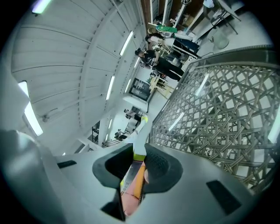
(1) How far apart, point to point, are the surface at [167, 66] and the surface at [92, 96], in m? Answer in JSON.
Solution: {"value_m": 3.131}
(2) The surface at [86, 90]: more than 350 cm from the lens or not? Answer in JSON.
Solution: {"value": false}
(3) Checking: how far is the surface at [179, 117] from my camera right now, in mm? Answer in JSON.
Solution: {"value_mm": 314}
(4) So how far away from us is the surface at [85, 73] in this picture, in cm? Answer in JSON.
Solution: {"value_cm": 149.1}
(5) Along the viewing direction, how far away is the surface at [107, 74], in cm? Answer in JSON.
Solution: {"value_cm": 281.0}
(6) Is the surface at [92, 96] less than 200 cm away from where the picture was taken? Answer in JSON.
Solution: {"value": false}
